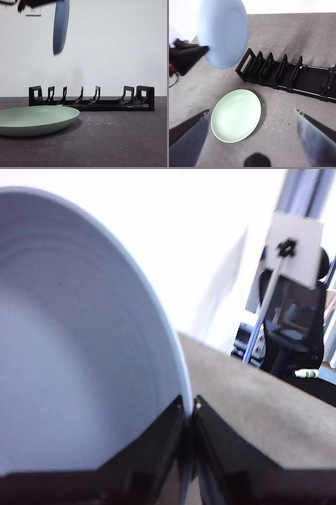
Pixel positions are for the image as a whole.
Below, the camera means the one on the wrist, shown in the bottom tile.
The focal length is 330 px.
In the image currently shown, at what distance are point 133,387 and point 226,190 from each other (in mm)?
1057

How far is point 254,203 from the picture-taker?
1279 mm

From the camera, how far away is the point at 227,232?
3.888 feet

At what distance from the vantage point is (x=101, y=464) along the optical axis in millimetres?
169

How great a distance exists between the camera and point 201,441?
0.100m

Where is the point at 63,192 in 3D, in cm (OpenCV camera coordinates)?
(-18.5, -25.9, 61.2)

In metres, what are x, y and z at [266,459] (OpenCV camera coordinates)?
(0.025, 0.031, 0.081)

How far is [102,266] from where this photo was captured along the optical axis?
0.502ft

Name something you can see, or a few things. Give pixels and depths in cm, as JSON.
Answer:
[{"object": "blue plate", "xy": [45, 369], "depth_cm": 18.1}, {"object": "office chair", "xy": [300, 354], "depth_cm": 137.2}]

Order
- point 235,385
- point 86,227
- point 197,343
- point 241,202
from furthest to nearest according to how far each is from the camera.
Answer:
point 241,202
point 197,343
point 235,385
point 86,227

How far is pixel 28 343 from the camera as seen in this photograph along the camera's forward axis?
0.601ft

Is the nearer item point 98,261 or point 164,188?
point 98,261

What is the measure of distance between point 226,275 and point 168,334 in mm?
1240

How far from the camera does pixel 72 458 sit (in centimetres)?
17.6

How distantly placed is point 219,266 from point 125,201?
22.63 inches

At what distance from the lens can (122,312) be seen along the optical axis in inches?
6.08

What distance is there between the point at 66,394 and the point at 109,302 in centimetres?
5.7

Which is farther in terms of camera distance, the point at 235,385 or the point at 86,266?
the point at 235,385
